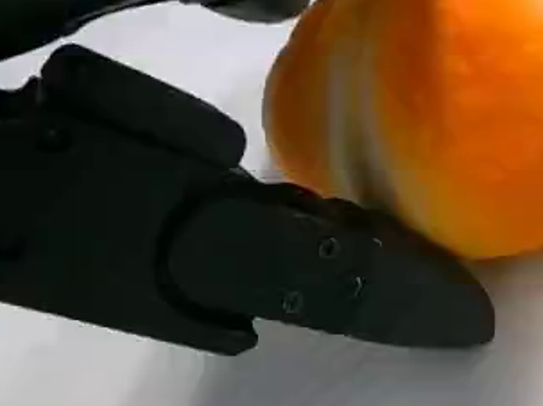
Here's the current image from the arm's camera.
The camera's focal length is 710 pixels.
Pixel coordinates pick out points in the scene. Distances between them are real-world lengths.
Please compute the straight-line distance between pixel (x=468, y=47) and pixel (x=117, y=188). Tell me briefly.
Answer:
Looks like 0.052 m.
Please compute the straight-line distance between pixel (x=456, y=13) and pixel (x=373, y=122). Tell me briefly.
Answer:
Looks like 0.023 m.
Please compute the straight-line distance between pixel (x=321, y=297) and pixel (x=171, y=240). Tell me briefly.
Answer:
Looks like 0.022 m.
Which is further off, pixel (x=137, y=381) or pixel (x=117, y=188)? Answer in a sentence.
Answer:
Pixel (x=137, y=381) is further away.
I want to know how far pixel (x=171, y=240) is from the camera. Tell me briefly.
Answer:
About 0.091 m.
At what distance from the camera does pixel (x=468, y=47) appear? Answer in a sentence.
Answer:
It's 0.098 m away.
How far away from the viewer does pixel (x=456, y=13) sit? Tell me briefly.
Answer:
About 0.098 m from the camera.
